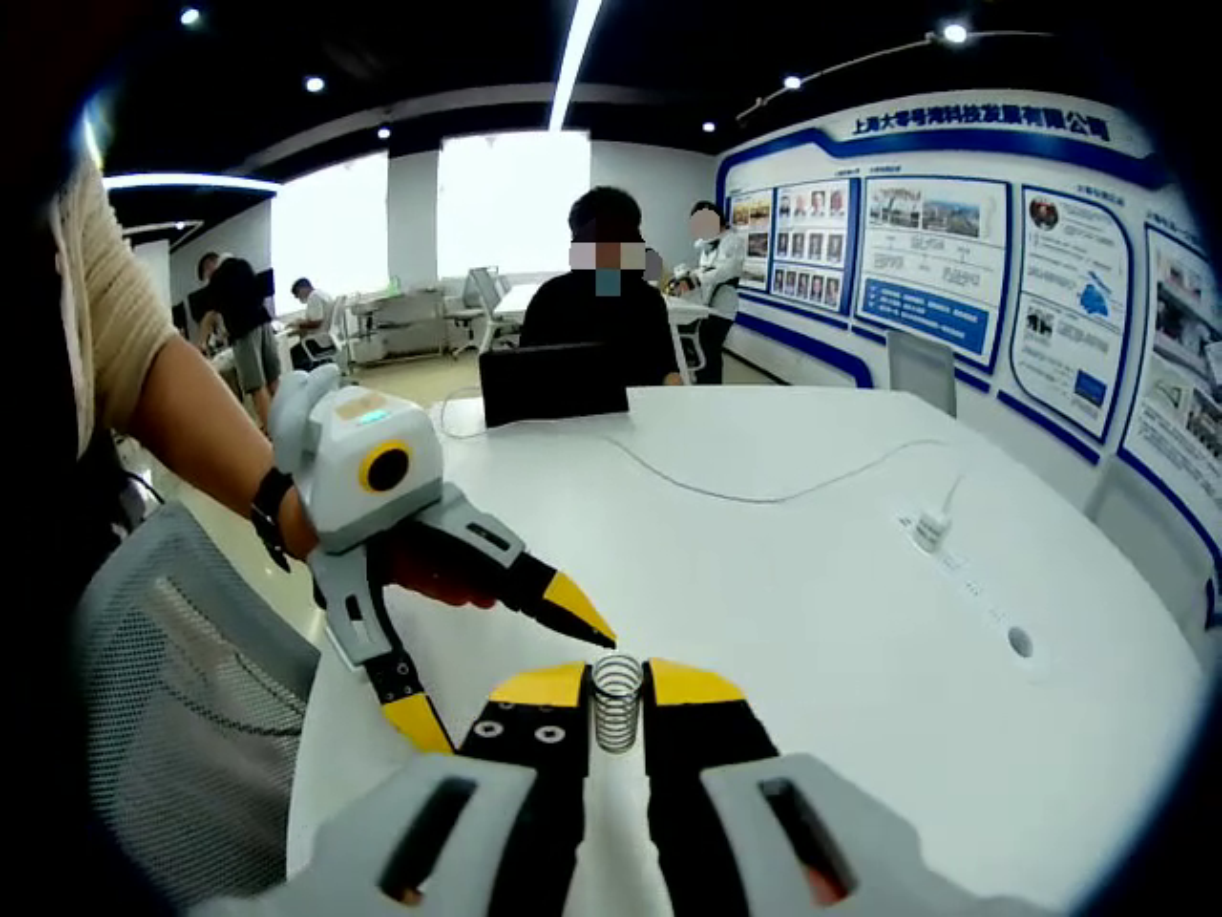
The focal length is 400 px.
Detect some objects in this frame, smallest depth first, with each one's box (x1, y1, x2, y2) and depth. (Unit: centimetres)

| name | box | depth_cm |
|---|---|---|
| white charger plug | [911, 510, 951, 554] | 33.1 |
| black laptop | [479, 344, 628, 428] | 57.6 |
| gray mesh chair | [886, 331, 957, 416] | 116.5 |
| white office chair | [676, 319, 706, 376] | 239.9 |
| blue white poster board | [769, 180, 853, 313] | 249.9 |
| blue white poster board | [729, 189, 773, 290] | 332.2 |
| white office chair | [328, 294, 359, 376] | 334.0 |
| white office chair | [443, 306, 487, 357] | 398.7 |

